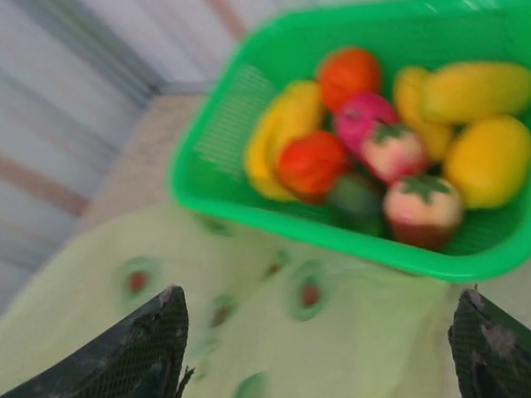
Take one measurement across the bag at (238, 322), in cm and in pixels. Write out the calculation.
Actual size ≈ 32.4 cm
Endpoints: (21, 293), (440, 349)
Apparent size = √((440 − 21)² + (349 − 293)²) = 423 px
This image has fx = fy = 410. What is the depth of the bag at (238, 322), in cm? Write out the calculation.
Distance from the camera = focal length × actual size / apparent size = 410 × 32.4 / 423 = 31.4 cm
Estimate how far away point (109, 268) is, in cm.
34.1
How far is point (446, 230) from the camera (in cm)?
31.8
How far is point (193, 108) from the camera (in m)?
0.665
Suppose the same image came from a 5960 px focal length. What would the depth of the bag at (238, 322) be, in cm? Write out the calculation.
Distance from the camera = focal length × actual size / apparent size = 5960 × 32.4 / 423 = 456.5 cm
